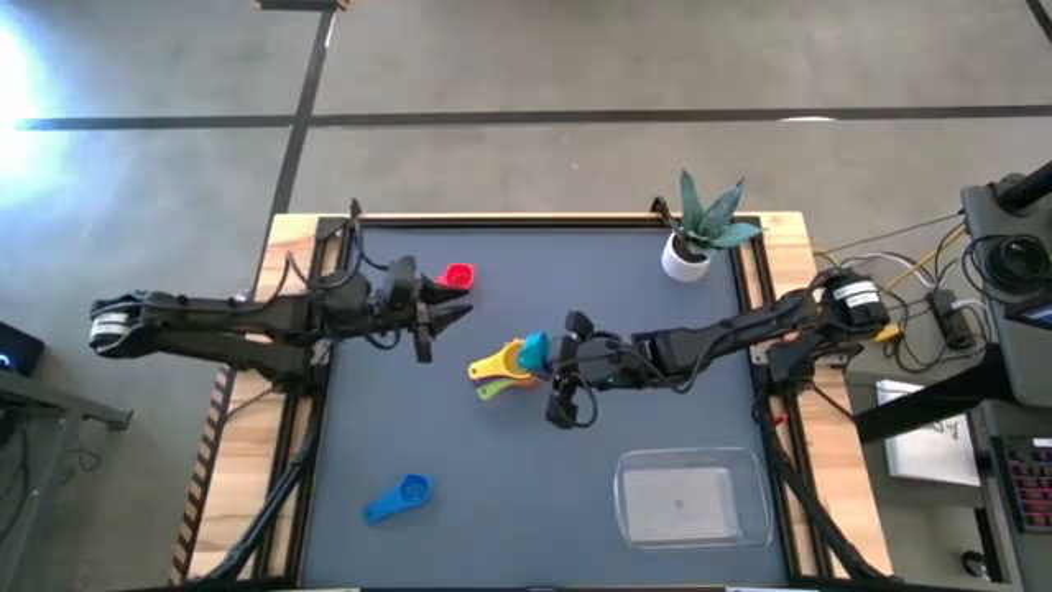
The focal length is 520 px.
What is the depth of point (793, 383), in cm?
91.2
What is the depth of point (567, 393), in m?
0.80
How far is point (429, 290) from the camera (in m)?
0.83
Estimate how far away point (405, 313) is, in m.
0.78
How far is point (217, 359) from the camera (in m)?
0.84
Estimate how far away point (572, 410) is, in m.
0.79
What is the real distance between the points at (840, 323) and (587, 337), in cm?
35.8
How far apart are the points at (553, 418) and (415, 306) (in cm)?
27.2
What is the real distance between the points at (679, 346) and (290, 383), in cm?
66.0
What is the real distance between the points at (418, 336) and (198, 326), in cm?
30.3
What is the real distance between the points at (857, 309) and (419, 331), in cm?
59.0
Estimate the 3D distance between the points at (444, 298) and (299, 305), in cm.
21.6
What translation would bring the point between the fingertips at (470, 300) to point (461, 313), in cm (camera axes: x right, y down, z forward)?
-1.4, 2.1, -1.8
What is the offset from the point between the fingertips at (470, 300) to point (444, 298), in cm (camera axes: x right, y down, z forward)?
-4.3, -0.3, 0.7
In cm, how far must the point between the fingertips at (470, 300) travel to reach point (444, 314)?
5.9
